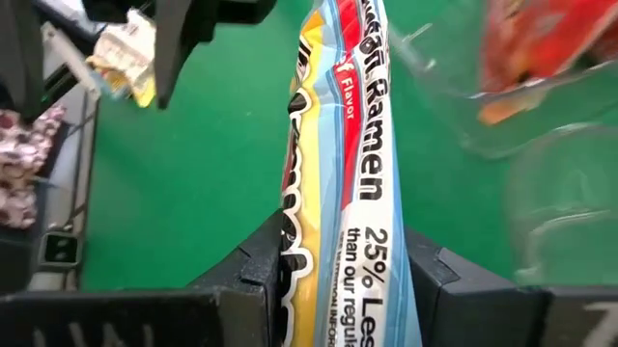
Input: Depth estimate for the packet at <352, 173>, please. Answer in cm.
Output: Approx. 7.0 cm
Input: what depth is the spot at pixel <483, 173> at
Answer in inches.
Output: Approx. 8.9 in
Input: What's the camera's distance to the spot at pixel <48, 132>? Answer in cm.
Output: Approx. 272.7 cm
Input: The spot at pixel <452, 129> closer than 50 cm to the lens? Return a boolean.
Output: True
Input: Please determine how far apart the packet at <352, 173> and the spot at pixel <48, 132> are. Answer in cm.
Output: Approx. 352.2 cm
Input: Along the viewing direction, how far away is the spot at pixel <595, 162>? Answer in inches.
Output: Approx. 7.7 in
